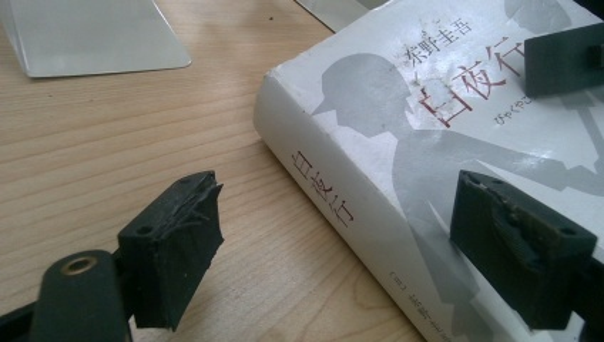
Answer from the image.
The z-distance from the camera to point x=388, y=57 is 13.6 centimeters.
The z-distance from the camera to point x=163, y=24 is 21.7 centimeters.
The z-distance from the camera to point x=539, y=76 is 12.4 centimeters.
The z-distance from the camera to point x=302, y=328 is 11.4 centimeters.
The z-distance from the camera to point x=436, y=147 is 11.1 centimeters.
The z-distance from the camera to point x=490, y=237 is 7.6 centimeters.
